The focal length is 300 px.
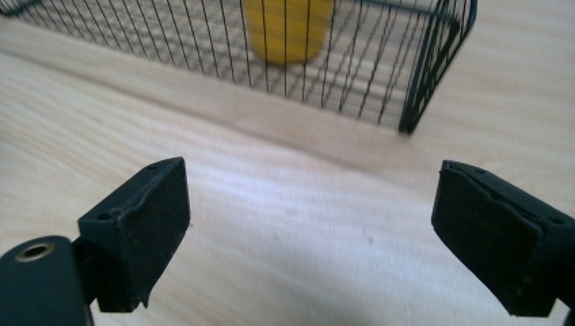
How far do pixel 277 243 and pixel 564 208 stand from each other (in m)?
0.155

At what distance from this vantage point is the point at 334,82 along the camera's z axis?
0.216 metres

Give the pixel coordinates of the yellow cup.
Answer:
(288, 26)

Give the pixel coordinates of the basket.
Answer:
(434, 61)

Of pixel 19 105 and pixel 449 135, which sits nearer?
pixel 449 135

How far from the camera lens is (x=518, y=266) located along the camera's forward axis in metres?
0.060

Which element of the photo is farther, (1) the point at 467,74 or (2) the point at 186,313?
(1) the point at 467,74

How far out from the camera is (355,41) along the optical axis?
24.4cm

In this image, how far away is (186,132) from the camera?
0.191 m

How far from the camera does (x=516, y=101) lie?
0.204 meters

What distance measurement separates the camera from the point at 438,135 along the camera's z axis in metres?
0.187

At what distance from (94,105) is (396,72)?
0.724ft

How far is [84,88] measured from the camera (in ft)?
0.707

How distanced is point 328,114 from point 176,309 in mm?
141

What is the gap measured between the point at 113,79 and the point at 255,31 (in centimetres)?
11.4

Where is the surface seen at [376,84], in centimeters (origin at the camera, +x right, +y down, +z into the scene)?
(6.5, -5.7, 21.4)

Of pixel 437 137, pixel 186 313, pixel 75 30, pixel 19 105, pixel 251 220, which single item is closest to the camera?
pixel 186 313

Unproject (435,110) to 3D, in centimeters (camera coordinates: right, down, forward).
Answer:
(10.1, -3.5, 19.9)

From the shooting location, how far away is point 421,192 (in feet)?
0.538
